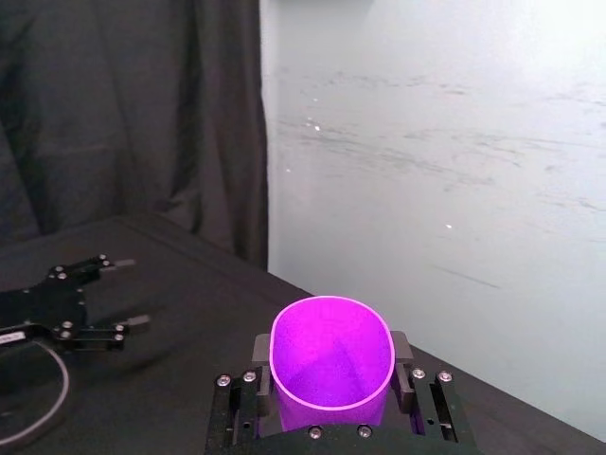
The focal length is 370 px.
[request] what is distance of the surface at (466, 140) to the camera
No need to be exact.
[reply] 63 cm
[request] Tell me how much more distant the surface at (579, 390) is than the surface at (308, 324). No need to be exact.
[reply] 45 cm
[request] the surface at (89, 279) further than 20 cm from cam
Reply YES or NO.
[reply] YES
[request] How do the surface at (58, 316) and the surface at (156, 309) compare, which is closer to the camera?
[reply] the surface at (58, 316)
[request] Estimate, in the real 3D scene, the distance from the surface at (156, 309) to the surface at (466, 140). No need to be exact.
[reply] 56 cm
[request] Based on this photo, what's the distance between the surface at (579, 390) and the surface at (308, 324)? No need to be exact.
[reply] 68 cm
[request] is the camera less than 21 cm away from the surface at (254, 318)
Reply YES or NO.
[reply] NO
